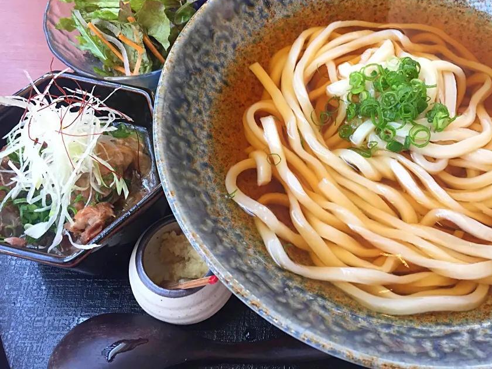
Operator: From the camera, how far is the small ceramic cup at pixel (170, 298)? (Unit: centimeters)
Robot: Roughly 32.5 cm from the viewpoint.
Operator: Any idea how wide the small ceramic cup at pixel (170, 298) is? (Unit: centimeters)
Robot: That'd be about 6.0 cm.
